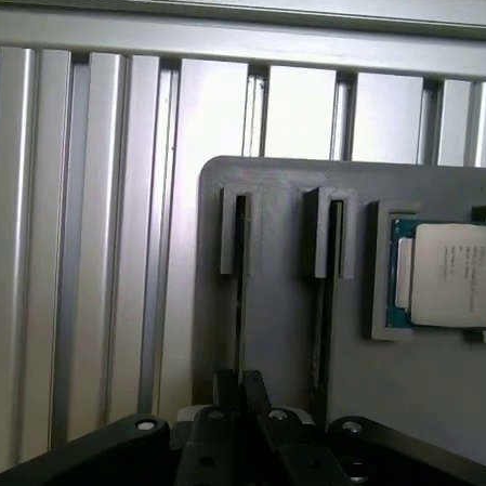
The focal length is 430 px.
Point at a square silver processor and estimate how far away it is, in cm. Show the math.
Location: (457, 288)
Endpoints: (451, 327), (458, 224)
Apparent size = √((458 - 451)² + (327 - 224)²) = 103 px
Real size ≈ 4.1 cm
Depth = focal length × real size / apparent size = 430 × 4.1 / 103 = 17.1 cm
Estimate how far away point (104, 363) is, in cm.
18.9
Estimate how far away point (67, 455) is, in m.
0.089
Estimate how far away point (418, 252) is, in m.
0.169
